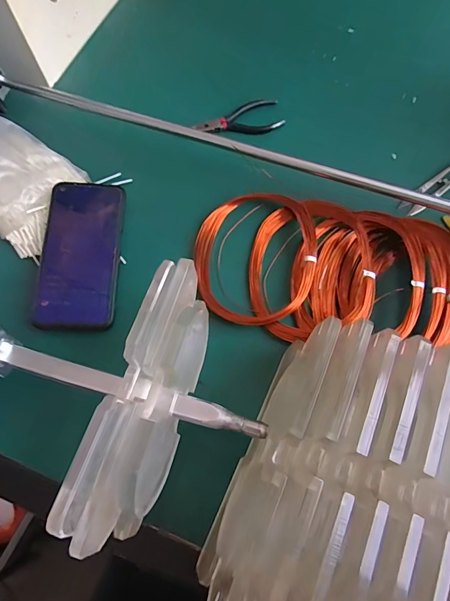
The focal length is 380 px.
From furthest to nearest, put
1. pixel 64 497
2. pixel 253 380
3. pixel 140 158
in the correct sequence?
pixel 140 158
pixel 253 380
pixel 64 497

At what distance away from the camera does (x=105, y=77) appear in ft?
1.749

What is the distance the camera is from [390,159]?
1.479ft

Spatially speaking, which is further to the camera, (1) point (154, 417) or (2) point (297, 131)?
(2) point (297, 131)

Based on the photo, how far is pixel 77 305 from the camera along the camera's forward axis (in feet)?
1.216

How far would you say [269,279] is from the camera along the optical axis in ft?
1.288

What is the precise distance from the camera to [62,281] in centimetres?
37.4

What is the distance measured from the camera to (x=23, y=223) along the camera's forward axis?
41.0 cm

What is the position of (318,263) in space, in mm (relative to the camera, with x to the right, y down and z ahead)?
(97, -38, 393)

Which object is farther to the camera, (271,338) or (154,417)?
(271,338)

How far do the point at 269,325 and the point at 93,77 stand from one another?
43.7 centimetres

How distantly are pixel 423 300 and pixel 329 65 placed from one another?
363mm

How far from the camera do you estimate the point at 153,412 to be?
10.55 inches

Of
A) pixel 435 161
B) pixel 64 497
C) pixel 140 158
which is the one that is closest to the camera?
pixel 64 497

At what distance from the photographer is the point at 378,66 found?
507 millimetres

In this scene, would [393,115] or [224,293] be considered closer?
[224,293]

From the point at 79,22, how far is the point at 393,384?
59.7cm

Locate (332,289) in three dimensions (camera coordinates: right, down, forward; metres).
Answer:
(0.107, -0.011, 0.381)

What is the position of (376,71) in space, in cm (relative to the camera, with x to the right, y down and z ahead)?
(20.1, -30.4, 50.4)

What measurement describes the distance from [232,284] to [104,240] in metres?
0.141

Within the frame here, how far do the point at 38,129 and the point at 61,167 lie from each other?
0.274ft

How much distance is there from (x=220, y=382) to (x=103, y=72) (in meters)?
0.466

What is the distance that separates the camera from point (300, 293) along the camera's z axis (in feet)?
1.196
